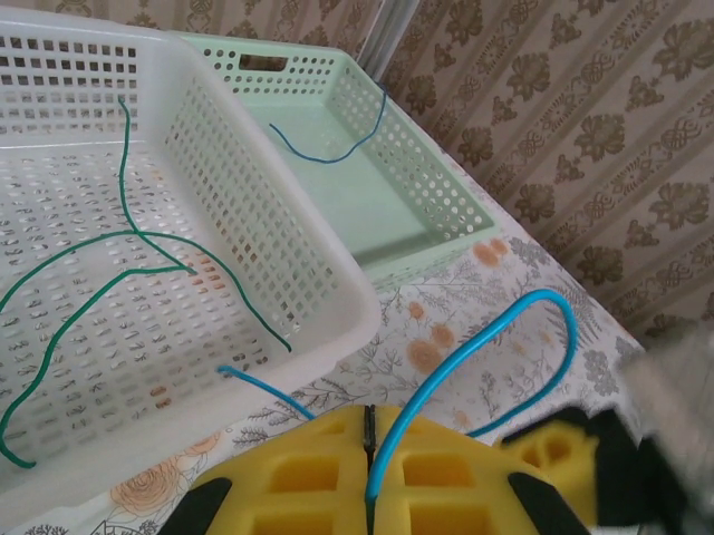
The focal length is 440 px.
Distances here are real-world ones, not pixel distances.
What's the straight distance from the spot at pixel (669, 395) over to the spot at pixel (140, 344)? 0.320m
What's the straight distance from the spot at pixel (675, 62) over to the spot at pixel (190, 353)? 0.649m
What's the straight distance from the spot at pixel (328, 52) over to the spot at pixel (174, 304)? 0.401m
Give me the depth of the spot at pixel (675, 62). 0.538m
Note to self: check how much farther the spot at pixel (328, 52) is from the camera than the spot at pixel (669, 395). 0.460m
